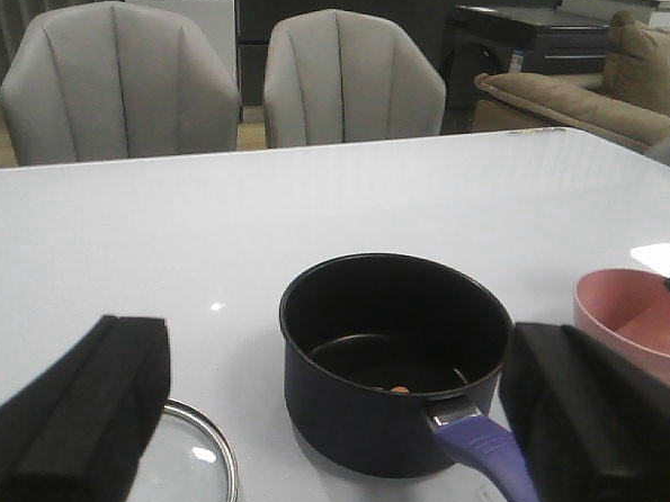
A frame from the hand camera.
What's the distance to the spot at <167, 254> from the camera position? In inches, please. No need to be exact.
~25 in

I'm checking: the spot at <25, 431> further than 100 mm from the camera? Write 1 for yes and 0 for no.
0

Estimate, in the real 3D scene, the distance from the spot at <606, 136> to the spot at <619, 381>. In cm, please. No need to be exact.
~163 cm

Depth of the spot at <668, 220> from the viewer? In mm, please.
~784 mm

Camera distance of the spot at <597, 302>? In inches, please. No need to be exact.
~21 in

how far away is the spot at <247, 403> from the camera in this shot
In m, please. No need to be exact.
~0.44 m

